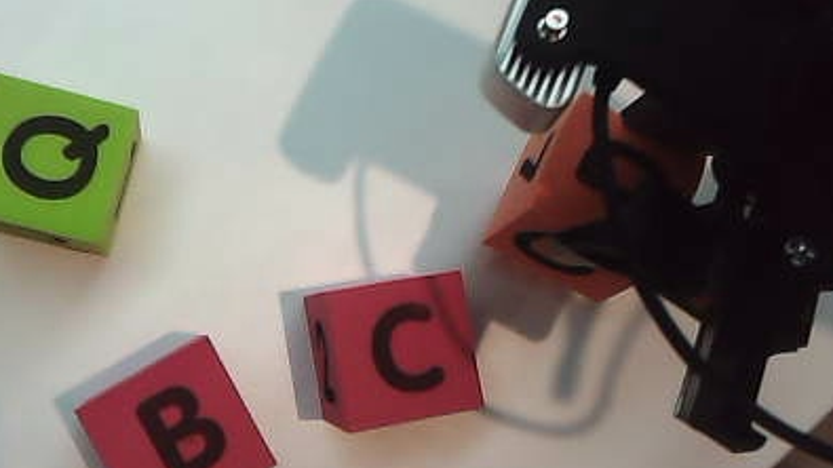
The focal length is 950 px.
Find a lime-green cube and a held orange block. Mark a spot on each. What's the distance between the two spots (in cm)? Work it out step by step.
Lime-green cube: at (45, 161), depth: about 32.8 cm
Held orange block: at (566, 218), depth: about 32.3 cm
Gap in the image plane: about 17.8 cm
Depth gap = 32.8 - 32.3 = 0.5 cm
Distance = sqrt(gap in the image plane^2 + depth gap^2) = sqrt(17.8^2 + 0.5^2) = 17.8 cm
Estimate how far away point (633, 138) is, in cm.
31.2
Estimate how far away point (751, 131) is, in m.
0.240
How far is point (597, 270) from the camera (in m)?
0.357
